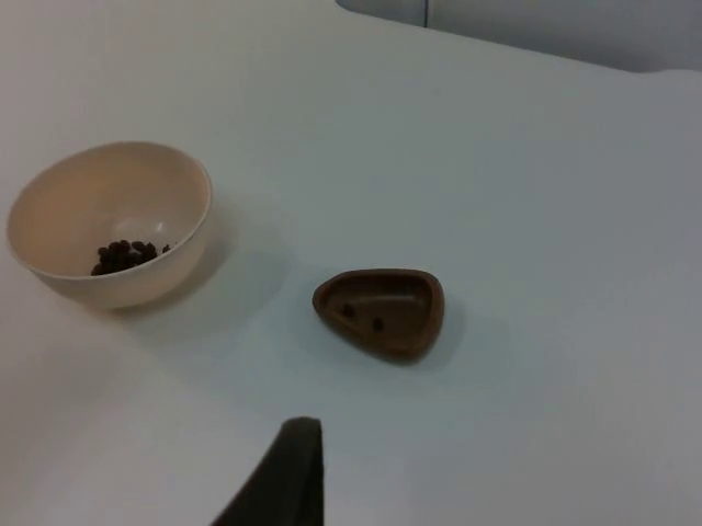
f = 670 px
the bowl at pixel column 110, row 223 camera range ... 0.550 m
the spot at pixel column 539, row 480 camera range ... 0.401 m
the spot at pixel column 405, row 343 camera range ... 0.453 m
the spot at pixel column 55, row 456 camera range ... 0.427 m
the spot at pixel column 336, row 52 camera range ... 0.740 m
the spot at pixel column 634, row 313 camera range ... 0.481 m
